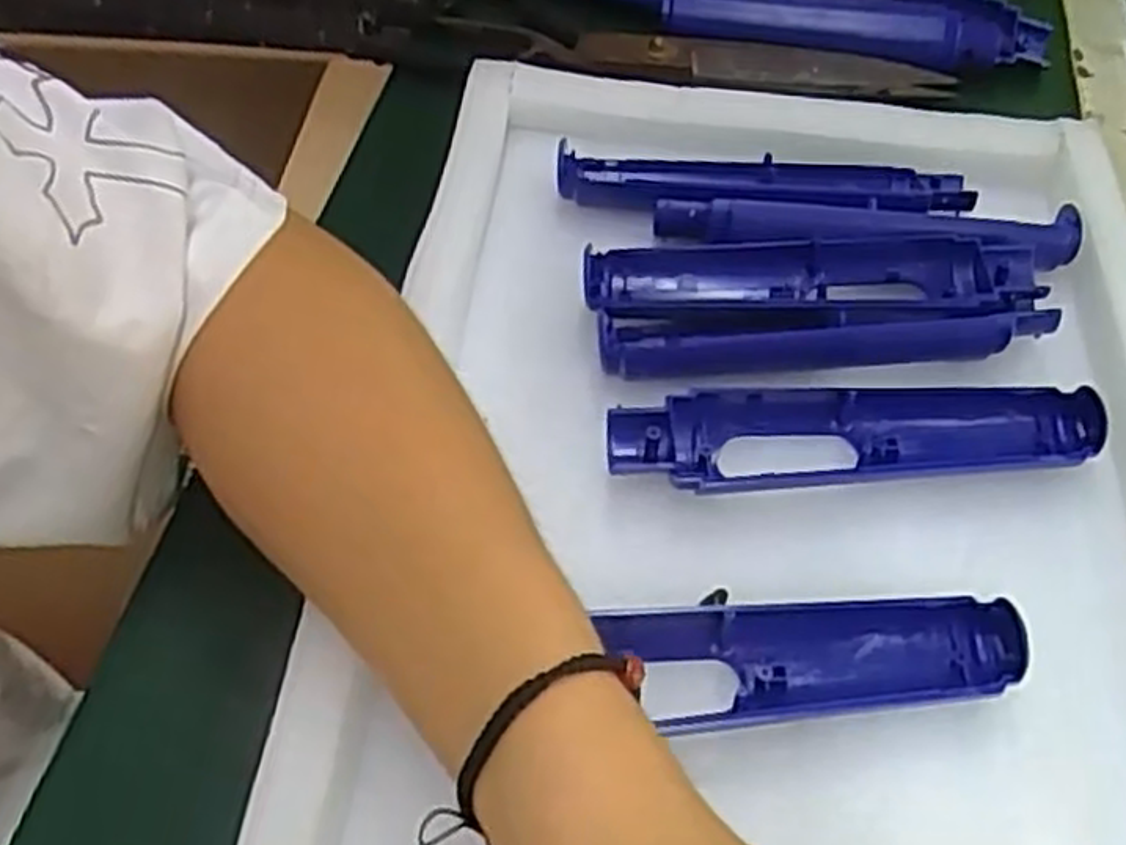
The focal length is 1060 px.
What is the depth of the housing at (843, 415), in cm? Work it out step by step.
Opposite edges: (606, 441), (1106, 437)
Physical size ≈ 17.8 cm
Apparent size = √((1106 - 606)² + (441 - 437)²) = 500 px
Depth = focal length · physical size / apparent size = 1060 · 17.8 / 500 = 37.7 cm
